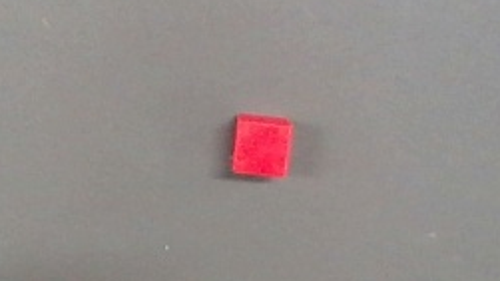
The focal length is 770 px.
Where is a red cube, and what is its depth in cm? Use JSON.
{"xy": [261, 136], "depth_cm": 52.0}
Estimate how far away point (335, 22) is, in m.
0.524
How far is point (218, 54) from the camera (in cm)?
52.9
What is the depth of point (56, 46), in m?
0.531
